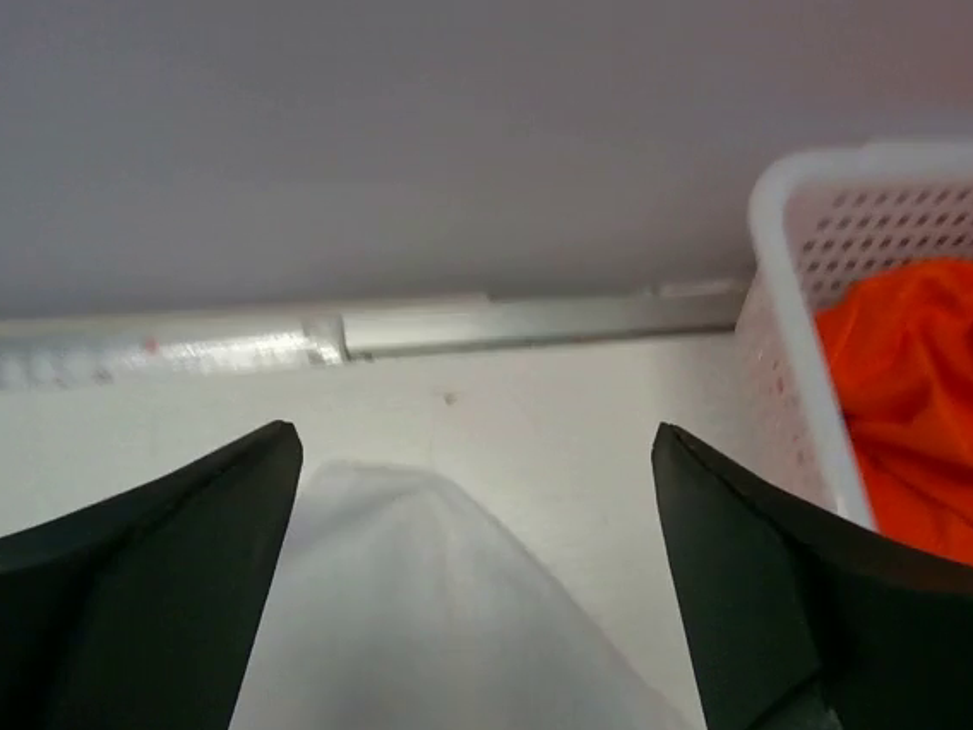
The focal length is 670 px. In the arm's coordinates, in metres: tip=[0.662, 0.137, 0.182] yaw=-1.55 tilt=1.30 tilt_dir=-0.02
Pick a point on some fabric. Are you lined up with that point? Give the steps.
Fabric: pixel (934, 347)
Where the gripper would land if lowered straight down: (440, 549)
Gap right in the image ≈ 0.213 m
Gap up in the image ≈ 0.083 m
Image right, in the arm's axes = (cos(yaw), sin(yaw)) = (cos(-1.55), sin(-1.55)) = (0.021, -1.000)
Image up, in the arm's axes = (-sin(yaw), cos(yaw)) = (1.000, 0.021)
Move = gap right × image right + gap up × image up = 0.213 × (0.021, -1.000) + 0.083 × (1.000, 0.021) = (0.087, -0.211) m
Goal = tip + move = (0.662, 0.137) + (0.087, -0.211) = (0.749, -0.074) m
Length of the move = √(0.087² + (-0.211)²) = 0.228 m
Lined up (within 0.02 m)? 0.228 ≥ 0.02, so no
